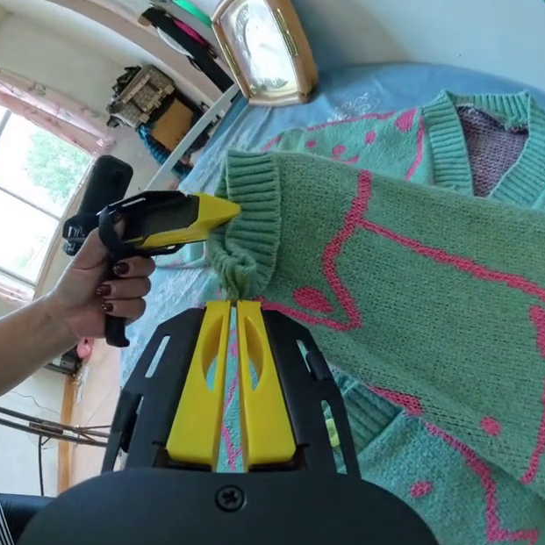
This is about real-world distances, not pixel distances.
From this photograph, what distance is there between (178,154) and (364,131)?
0.955 metres

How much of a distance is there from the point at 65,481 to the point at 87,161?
5.266 meters

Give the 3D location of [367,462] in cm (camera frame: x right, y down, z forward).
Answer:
(11.1, 19.5, 20.3)

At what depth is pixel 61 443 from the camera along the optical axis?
241.6 cm

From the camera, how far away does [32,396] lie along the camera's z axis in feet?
8.743

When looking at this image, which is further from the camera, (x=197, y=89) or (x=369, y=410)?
(x=197, y=89)

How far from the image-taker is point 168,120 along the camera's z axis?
7.904 ft

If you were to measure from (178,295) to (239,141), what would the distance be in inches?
25.77

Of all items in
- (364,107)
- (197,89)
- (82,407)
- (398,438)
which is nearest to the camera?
(398,438)

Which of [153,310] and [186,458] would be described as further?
[153,310]

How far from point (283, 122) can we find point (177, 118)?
7.983 ft

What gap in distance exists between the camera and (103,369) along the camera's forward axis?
2882 mm

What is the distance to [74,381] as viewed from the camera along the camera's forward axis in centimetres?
371.2

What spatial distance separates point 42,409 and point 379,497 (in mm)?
5404

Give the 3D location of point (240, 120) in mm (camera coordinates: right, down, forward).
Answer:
(-125, -704, 1027)

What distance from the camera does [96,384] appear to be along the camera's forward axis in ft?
9.271

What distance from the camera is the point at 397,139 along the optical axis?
38.0 cm

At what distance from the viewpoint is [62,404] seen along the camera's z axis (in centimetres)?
306.7

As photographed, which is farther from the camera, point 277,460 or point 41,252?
point 41,252

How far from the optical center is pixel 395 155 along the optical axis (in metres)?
0.375

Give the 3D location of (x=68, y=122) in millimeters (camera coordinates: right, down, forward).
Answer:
(-2682, -2252, 2324)

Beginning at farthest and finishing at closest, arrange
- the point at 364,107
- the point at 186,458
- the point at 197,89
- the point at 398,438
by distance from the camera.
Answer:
1. the point at 197,89
2. the point at 364,107
3. the point at 398,438
4. the point at 186,458

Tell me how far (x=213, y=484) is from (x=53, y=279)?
517.0cm
